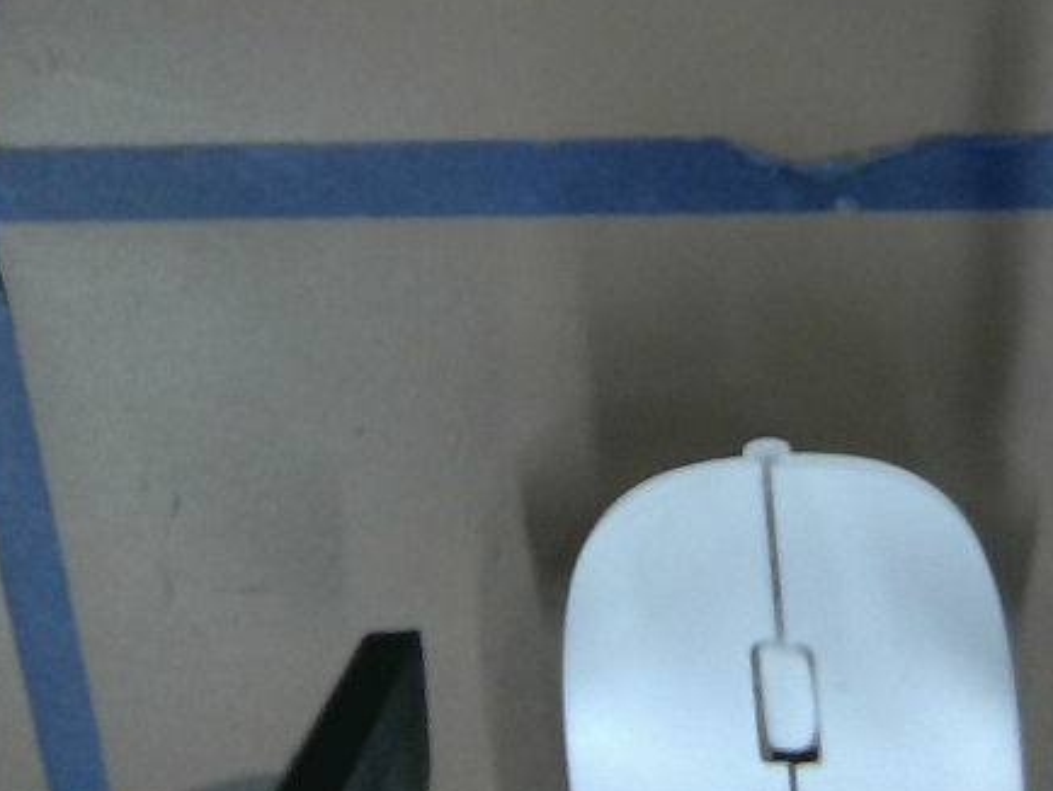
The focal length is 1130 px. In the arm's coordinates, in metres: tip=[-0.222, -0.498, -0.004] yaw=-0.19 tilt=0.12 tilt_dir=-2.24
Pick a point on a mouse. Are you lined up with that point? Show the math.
Mouse: pixel (787, 649)
Going straight down, the gripper lands at: (760, 648)
Error right in the image ≈ 0.003 m
Error up in the image ≈ 0.012 m
Image right, in the arm's axes = (cos(yaw), sin(yaw)) = (cos(-0.19), sin(-0.19)) = (0.982, -0.189)
Image up, in the arm's axes = (-sin(yaw), cos(yaw)) = (0.189, 0.982)
Move = error right * image right + error up * image up = 0.003 * (0.982, -0.189) + 0.012 * (0.189, 0.982) = (0.005, 0.011) m
New position = tip + move = (-0.222, -0.498) + (0.005, 0.011) = (-0.217, -0.487) m
Length of the move = sqrt(0.005^2 + 0.011^2) = 0.012 m
Lined up (within 0.02 m)? 0.012 < 0.02, so yes
